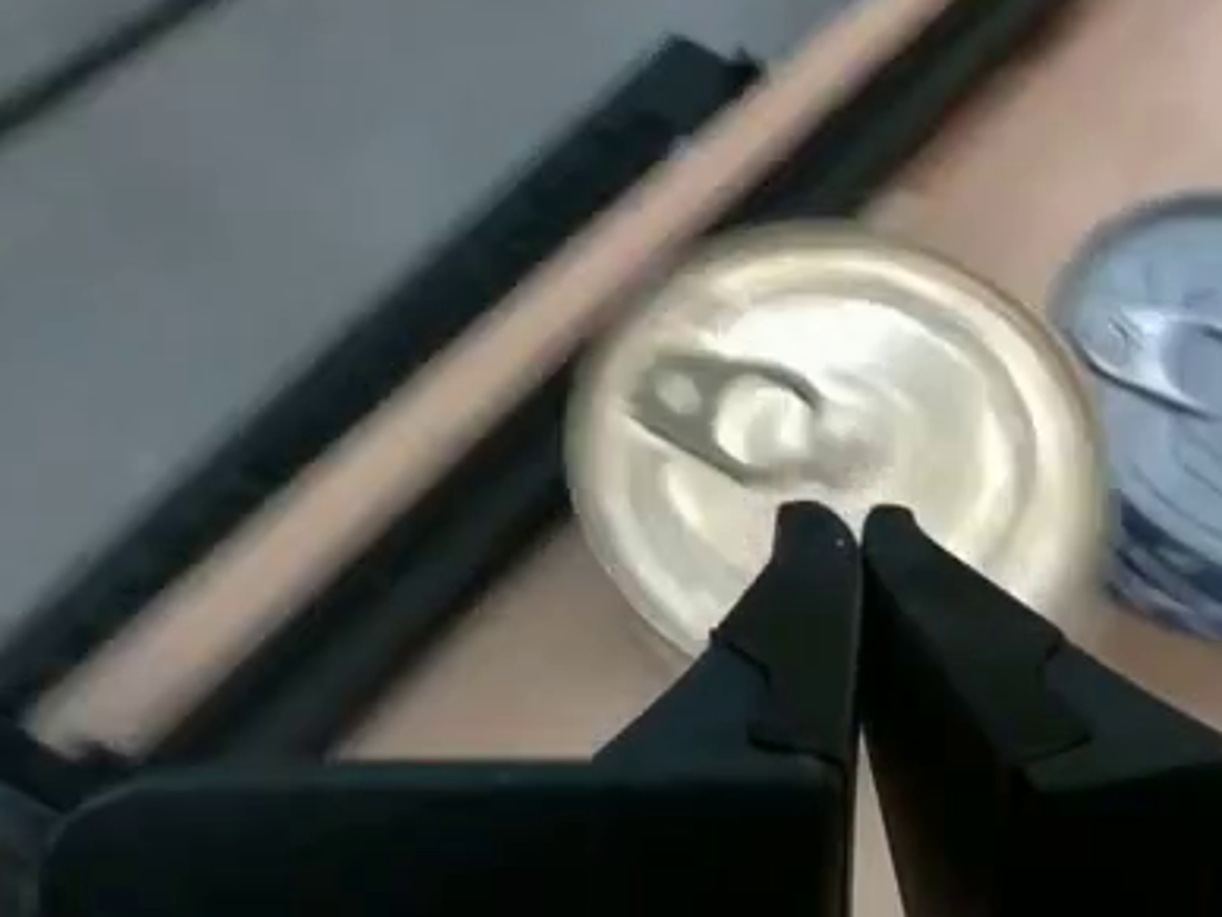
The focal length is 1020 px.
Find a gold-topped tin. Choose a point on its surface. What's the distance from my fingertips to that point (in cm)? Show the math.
Where the fingertips would meet: at (848, 563), depth ≈ 11.0 cm
Gold-topped tin: at (820, 423), depth ≈ 17.4 cm
Ahead = object depth − fingertip depth = 17.4 − 11.0 = 6.4 cm
Right of the fingertips ≈ 0.1 cm
Down from the fingertips ≈ -1.2 cm
Straight-line distance = √(ahead² + right² + down²) = √(6.4² + 0.1² + (-1.2)²) = 6.5 cm
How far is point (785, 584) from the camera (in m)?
0.085
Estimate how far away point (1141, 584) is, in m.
0.189
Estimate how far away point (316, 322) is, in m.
1.250
